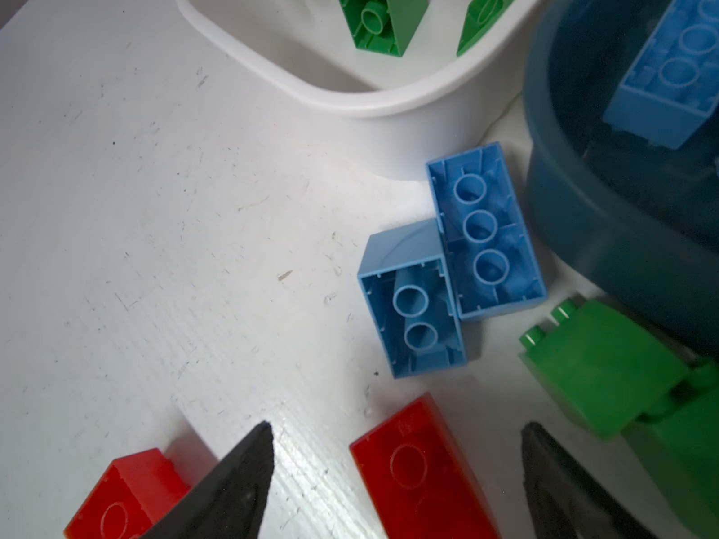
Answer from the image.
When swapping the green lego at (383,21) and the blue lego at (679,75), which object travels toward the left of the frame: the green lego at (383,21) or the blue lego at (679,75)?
The blue lego
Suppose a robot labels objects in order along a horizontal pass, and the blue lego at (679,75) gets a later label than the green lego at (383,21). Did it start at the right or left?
Left
